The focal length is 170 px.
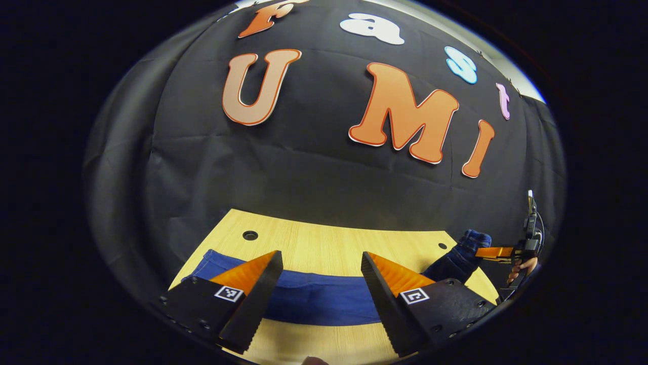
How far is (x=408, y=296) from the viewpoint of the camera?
62mm

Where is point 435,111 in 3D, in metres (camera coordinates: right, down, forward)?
(0.405, -0.310, 0.427)

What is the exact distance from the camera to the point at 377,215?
684 millimetres

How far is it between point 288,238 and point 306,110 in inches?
20.61

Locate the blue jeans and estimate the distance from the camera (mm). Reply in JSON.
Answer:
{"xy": [314, 299], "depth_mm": 335}

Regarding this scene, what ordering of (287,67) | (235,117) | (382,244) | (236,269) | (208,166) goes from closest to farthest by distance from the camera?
(236,269) < (287,67) < (235,117) < (208,166) < (382,244)

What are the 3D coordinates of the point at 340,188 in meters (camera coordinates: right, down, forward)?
(0.065, 0.008, 0.610)

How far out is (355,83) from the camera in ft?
1.346

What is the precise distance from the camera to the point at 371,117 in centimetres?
46.4

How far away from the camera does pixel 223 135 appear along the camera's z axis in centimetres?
49.3

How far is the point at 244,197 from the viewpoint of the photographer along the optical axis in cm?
64.2

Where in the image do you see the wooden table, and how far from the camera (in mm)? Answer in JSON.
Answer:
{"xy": [324, 235], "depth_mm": 652}

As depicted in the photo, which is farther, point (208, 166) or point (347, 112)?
point (208, 166)

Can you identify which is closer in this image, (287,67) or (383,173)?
(287,67)

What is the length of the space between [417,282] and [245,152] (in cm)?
61.1

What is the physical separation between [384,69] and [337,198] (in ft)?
1.900

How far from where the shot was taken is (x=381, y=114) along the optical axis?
17.96 inches

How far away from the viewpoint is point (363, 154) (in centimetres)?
53.4

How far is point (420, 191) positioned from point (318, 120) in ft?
1.721
